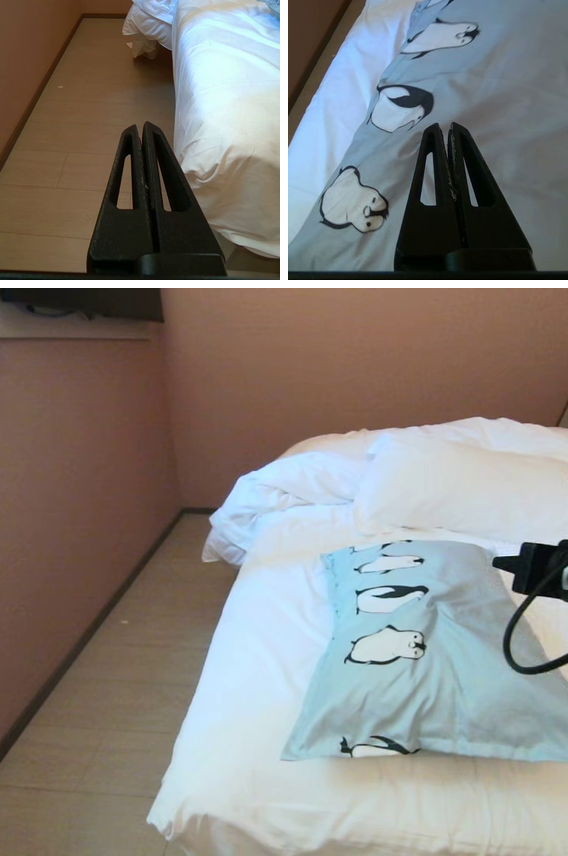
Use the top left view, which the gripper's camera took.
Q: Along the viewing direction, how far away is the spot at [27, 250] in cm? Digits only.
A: 80.5
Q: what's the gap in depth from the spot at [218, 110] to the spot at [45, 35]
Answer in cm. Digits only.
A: 102.4
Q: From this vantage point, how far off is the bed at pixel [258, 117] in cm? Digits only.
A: 44.3
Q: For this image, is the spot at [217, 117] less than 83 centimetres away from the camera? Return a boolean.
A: true
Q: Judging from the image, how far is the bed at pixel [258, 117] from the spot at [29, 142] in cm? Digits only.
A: 102.3
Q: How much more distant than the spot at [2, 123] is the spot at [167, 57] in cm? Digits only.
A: 80.1
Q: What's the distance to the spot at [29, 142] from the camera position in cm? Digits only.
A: 116.1
